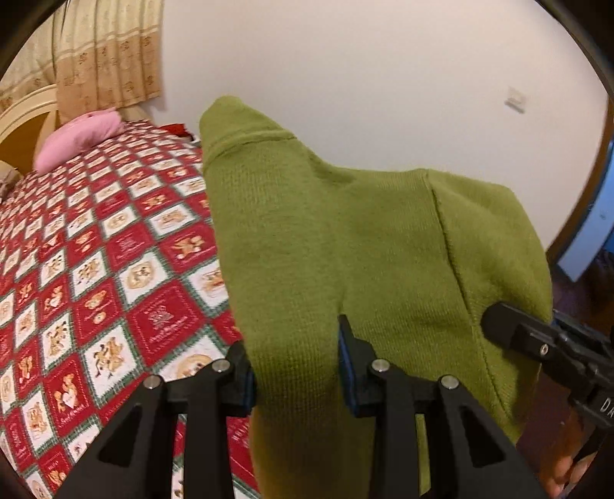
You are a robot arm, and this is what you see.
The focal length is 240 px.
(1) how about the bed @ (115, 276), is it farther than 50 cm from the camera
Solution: No
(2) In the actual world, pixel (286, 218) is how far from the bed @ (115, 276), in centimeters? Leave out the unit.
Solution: 34.5
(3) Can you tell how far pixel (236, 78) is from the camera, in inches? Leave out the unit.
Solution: 50.3
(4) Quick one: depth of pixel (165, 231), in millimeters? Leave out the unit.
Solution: 361
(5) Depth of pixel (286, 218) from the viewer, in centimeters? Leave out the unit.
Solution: 8.9
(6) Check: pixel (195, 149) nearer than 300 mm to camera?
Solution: No
